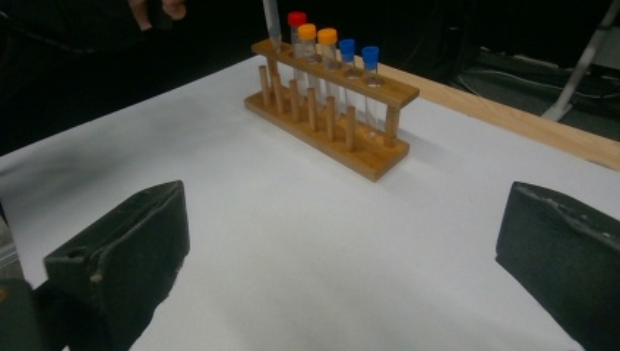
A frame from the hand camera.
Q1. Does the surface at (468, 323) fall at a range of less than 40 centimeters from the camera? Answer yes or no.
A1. Yes

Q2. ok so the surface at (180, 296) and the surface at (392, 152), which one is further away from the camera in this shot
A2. surface at (392, 152)

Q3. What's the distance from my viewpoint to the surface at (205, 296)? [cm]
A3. 26

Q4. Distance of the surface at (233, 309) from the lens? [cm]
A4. 25

